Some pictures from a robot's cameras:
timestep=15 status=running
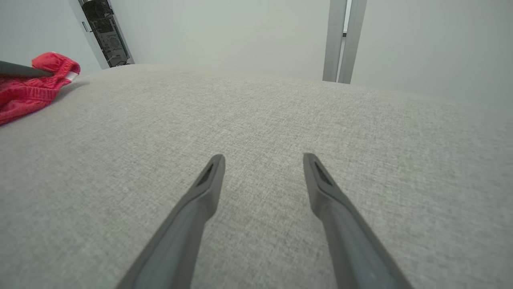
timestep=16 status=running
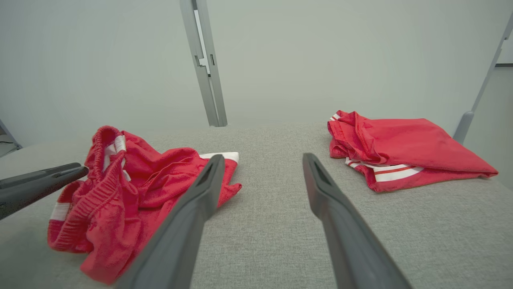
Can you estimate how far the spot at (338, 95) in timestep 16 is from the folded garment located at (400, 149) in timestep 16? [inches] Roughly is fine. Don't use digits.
twenty inches
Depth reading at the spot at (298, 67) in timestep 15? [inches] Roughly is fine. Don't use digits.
twenty-four inches
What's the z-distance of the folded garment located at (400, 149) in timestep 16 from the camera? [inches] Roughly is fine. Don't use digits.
eleven inches
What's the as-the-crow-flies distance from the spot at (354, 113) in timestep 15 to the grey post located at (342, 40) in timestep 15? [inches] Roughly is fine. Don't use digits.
sixteen inches
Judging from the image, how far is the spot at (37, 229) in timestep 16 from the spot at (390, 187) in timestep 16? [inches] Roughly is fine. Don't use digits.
nineteen inches
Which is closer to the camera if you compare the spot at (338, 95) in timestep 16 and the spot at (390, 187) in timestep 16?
the spot at (390, 187) in timestep 16
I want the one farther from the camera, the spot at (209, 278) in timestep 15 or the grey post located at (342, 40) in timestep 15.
the grey post located at (342, 40) in timestep 15
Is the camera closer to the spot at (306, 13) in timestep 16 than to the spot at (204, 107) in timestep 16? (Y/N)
Y
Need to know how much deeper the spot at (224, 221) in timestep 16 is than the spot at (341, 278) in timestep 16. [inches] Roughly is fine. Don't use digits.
seven inches
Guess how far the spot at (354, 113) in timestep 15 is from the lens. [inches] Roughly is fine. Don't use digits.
seven inches
